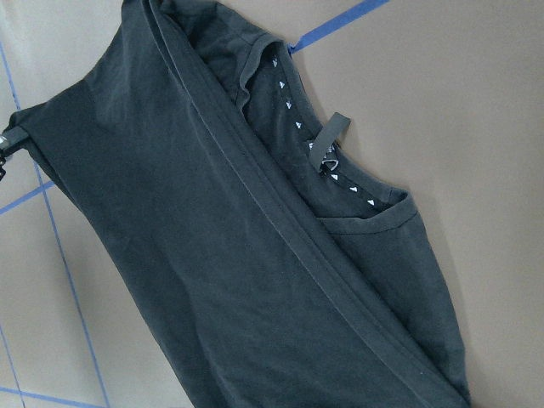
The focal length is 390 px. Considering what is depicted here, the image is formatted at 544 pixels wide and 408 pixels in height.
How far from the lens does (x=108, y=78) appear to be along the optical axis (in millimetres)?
473

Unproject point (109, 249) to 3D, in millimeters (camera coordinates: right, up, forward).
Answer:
(-209, -60, 501)

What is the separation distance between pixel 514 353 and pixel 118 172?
44.4cm

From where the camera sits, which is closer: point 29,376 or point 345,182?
point 345,182

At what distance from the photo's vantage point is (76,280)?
0.62 metres

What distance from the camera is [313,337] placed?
1.225 feet

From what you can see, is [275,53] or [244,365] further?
[244,365]

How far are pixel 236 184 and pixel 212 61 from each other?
0.12m

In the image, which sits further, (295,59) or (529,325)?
(295,59)

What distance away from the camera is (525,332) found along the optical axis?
0.28 meters

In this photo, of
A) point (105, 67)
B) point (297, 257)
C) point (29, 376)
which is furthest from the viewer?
point (29, 376)

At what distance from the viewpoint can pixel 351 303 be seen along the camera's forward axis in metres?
0.33

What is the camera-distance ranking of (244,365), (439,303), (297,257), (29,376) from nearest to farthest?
1. (439,303)
2. (297,257)
3. (244,365)
4. (29,376)

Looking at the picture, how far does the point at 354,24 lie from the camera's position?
31.4 centimetres

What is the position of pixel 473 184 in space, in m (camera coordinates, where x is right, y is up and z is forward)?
(0.146, 0.014, 0.285)

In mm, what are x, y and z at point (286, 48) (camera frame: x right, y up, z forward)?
(12, 136, 346)

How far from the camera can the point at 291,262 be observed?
375 mm

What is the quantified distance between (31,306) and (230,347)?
498 mm

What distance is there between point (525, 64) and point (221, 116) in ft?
0.80

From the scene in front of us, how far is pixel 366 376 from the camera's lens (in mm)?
351

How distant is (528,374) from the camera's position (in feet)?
0.94

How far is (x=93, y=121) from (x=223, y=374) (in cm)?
34.6

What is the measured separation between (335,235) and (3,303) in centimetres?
78.3
